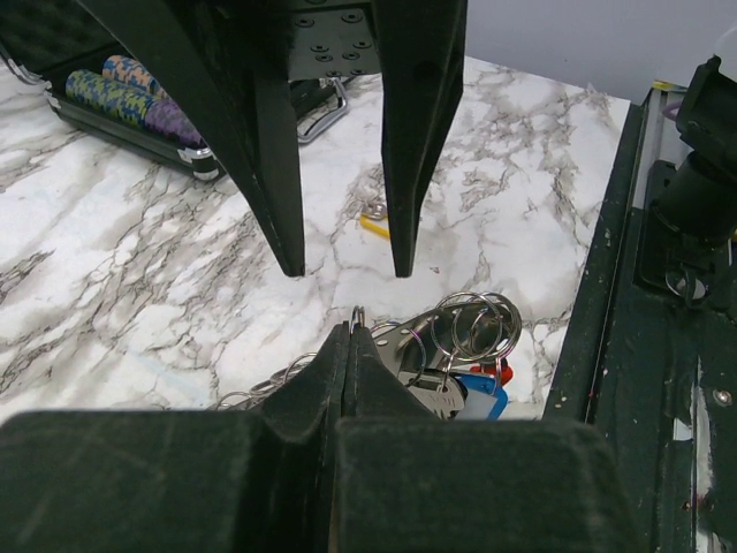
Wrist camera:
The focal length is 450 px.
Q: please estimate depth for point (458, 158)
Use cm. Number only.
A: 47.0
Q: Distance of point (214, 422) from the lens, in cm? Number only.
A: 3.4
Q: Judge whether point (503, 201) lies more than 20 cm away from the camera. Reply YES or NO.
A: YES.
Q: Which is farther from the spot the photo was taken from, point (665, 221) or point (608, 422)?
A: point (665, 221)
